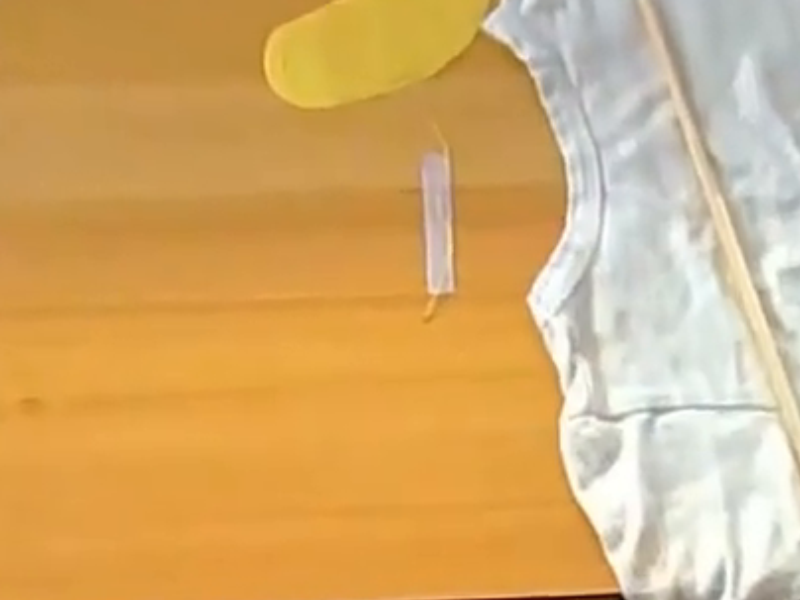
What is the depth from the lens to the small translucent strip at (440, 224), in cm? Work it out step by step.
Edges: (434, 149), (441, 298)
Physical size across the view ≈ 5.7 cm
Size in the image = √((441 − 434)² + (298 − 149)²) = 149 px
Focal length ≈ 1340 px
Distance = focal length × physical size / size in the image = 1340 × 5.7 / 149 = 51.3 cm
